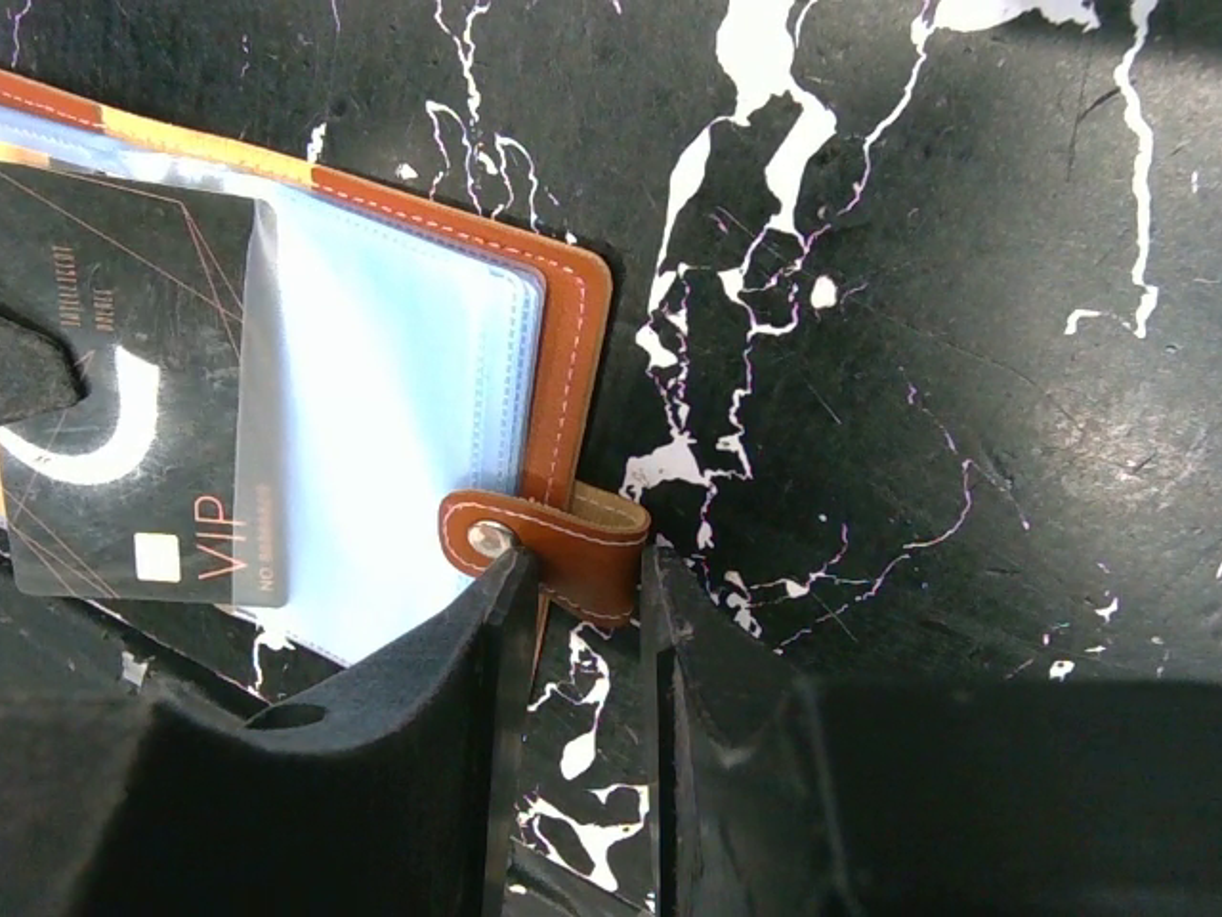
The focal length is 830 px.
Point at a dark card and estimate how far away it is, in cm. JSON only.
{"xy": [111, 256], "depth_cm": 14.9}
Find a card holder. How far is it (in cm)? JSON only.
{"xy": [449, 258], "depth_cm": 13.5}
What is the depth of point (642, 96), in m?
0.122
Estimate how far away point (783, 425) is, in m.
0.135
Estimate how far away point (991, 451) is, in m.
0.125
